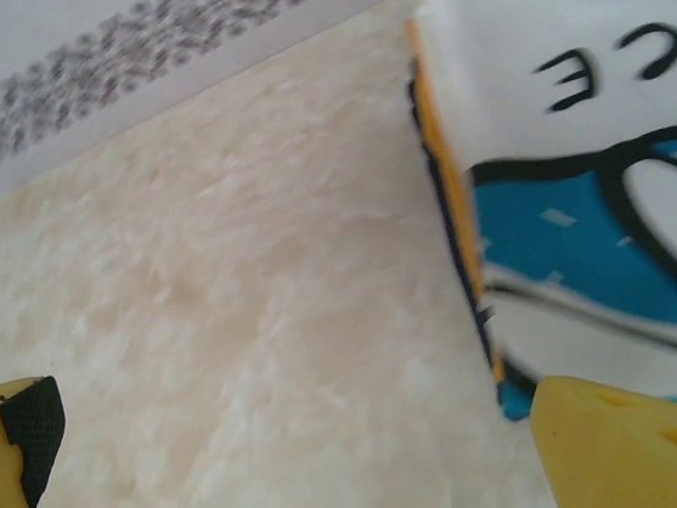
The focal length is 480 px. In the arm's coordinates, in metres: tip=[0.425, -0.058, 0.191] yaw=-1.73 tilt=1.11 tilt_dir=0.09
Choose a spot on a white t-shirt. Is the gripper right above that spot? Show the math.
White t-shirt: pixel (563, 107)
Spot straight below the gripper: (457, 485)
Gap right in the image ≈ 0.077 m
Gap up in the image ≈ 0.100 m
Image right, in the arm's axes = (cos(yaw), sin(yaw)) = (cos(-1.73), sin(-1.73)) = (-0.159, -0.987)
Image up, in the arm's axes = (-sin(yaw), cos(yaw)) = (0.987, -0.159)
Move = gap right · image right + gap up · image up = 0.077 · (-0.159, -0.987) + 0.100 · (0.987, -0.159) = (0.086, -0.092) m
Target = tip + move = (0.425, -0.058) + (0.086, -0.092) = (0.511, -0.150) m
Distance to move = √(0.086² + (-0.092)²) = 0.126 m
Lined up (within 0.02 m)? 0.126 ≥ 0.02, so no
